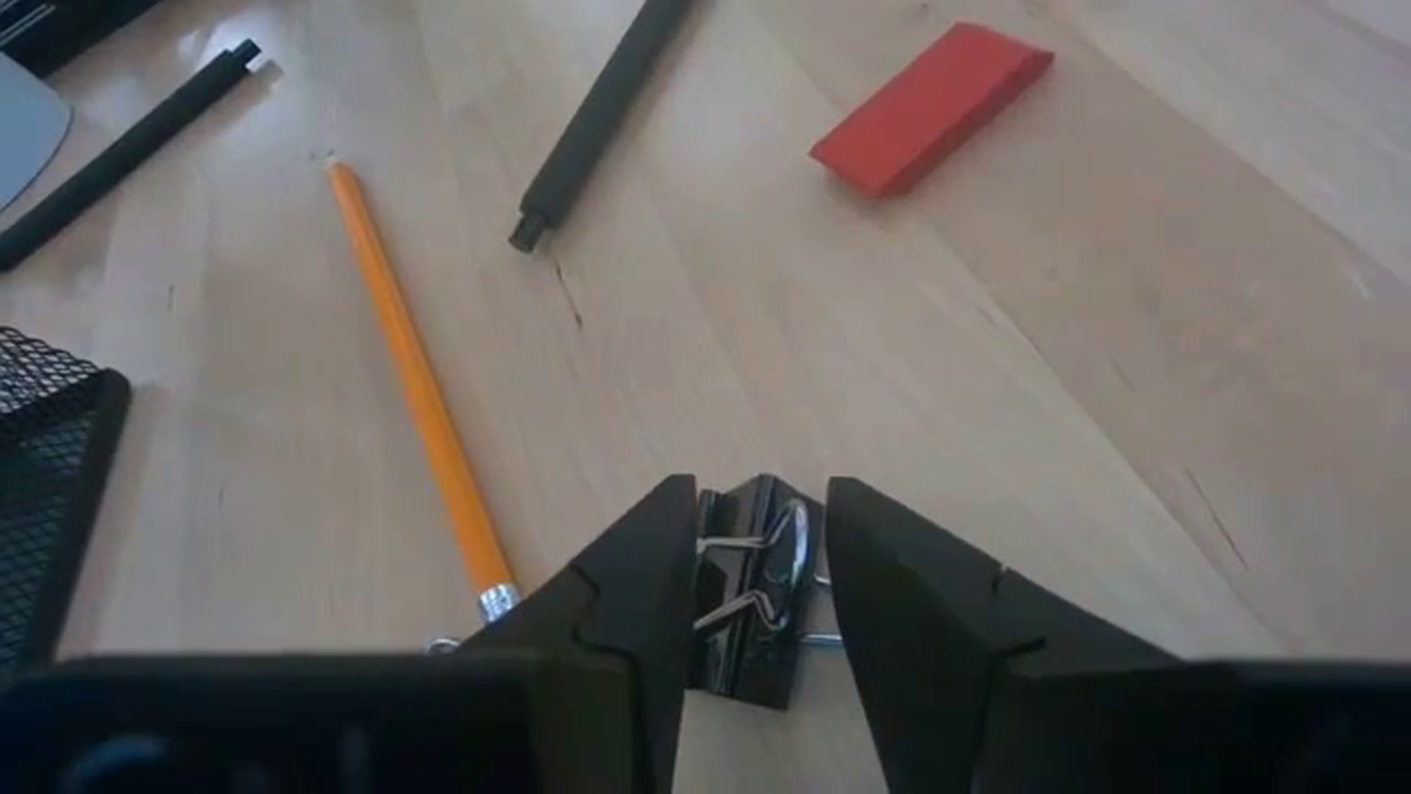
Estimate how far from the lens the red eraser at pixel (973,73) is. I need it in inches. 5.7 inches
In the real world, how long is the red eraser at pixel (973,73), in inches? 1.8 inches
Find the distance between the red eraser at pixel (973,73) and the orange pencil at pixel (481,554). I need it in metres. 0.136 metres
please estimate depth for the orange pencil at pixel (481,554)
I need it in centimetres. 13.5 centimetres
